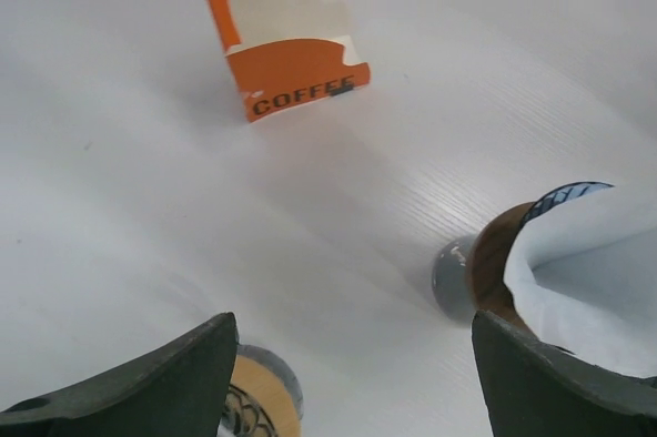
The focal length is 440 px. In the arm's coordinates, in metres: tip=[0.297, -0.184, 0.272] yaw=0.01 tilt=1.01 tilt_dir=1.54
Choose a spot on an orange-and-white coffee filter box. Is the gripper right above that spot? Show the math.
Orange-and-white coffee filter box: at (290, 49)
Spot straight below the gripper: (340, 323)
Gap right in the image ≈ -0.039 m
Gap up in the image ≈ 0.201 m
Image right, in the arm's axes = (cos(yaw), sin(yaw)) = (cos(0.01), sin(0.01)) = (1.000, 0.010)
Image up, in the arm's axes = (-sin(yaw), cos(yaw)) = (-0.010, 1.000)
Move = gap right · image right + gap up · image up = -0.039 · (1.000, 0.010) + 0.201 · (-0.010, 1.000) = (-0.041, 0.201) m
New position = tip + move = (0.297, -0.184) + (-0.041, 0.201) = (0.256, 0.017) m
Length of the move = √((-0.041)² + 0.201²) = 0.205 m
Lined up (within 0.02 m)? 0.205 ≥ 0.02, so no
